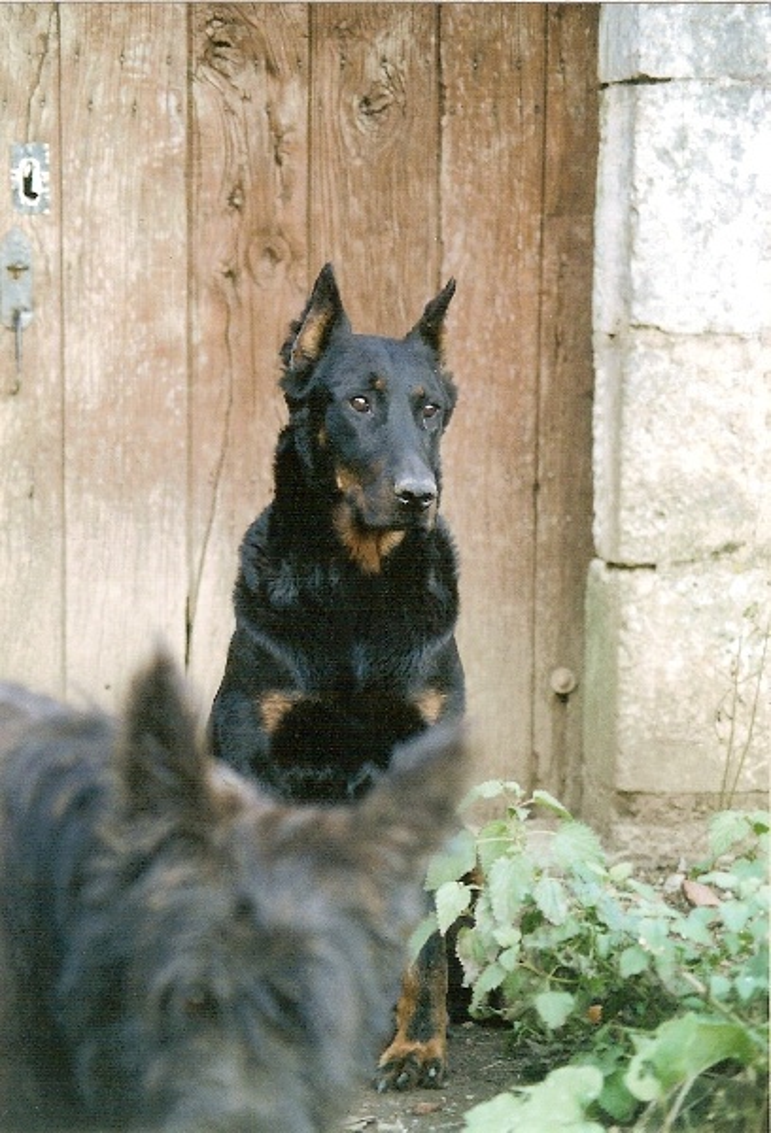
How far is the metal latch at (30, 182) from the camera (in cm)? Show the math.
Edge pixels: (29, 142), (30, 213)
True size ≈ 20.0 cm
Apparent size = √((30 - 29)² + (213 - 142)²) = 71 px
Focal length ≈ 1720 px
Depth = focal length × true size / apparent size = 1720 × 20.0 / 71 = 484.5 cm
